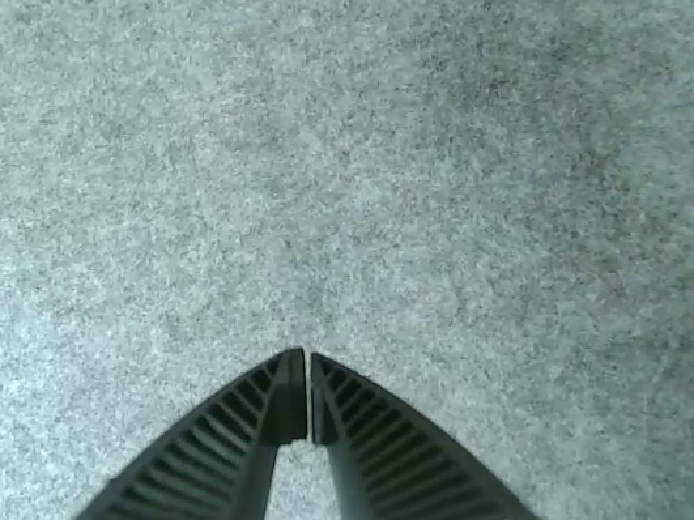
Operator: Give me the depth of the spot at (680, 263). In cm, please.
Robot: 24.7 cm
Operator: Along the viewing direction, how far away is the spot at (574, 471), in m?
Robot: 0.257 m
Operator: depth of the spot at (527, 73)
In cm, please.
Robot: 25.4 cm
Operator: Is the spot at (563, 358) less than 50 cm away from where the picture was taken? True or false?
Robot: True
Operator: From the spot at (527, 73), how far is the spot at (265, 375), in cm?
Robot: 19.3 cm
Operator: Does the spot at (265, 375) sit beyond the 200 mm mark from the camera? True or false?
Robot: False
